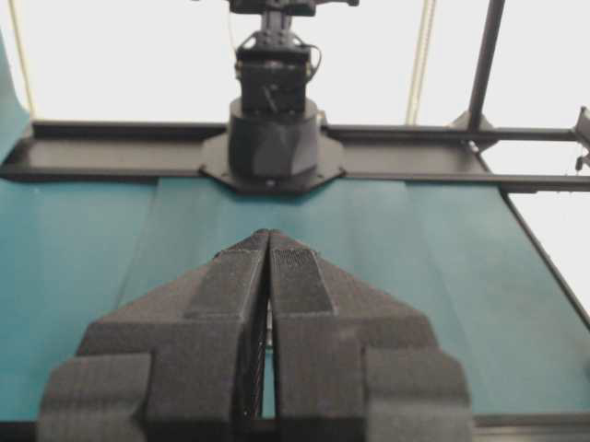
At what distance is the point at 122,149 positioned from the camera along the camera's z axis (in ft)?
2.433

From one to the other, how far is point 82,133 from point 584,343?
2.078 feet

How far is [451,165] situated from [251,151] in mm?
257

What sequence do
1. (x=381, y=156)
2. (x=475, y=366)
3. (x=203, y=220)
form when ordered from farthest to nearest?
1. (x=381, y=156)
2. (x=203, y=220)
3. (x=475, y=366)

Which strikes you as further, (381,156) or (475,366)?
(381,156)

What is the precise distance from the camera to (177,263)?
20.90 inches

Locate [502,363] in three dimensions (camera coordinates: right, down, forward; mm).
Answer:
(161, 108, 431)

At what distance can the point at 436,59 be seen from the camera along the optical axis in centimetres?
84.4

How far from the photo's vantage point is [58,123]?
0.776 metres

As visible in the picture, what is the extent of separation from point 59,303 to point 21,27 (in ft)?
1.667

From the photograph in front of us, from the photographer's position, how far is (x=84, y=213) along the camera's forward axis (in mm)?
605

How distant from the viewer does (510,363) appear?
43.1cm

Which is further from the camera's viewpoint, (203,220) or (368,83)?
(368,83)

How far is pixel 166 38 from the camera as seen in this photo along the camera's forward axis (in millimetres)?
813

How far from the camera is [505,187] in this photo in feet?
2.230

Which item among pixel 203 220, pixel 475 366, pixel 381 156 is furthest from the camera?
pixel 381 156

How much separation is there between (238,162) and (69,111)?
1.177 ft

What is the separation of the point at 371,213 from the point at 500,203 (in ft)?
0.484

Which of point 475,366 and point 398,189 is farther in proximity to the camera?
point 398,189

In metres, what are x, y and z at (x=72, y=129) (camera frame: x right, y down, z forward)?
(-0.281, -0.117, 0.777)

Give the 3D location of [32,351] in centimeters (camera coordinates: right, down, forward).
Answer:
(-18.5, 9.9, 43.1)

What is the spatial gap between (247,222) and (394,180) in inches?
7.59

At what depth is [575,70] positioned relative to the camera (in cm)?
83.1
